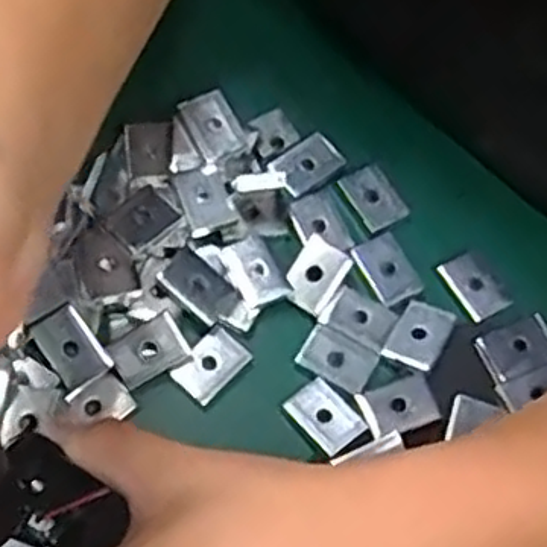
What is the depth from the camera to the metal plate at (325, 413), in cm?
33.9
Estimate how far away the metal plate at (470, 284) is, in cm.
36.3
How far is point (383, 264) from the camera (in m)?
0.362
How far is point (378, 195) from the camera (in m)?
0.372
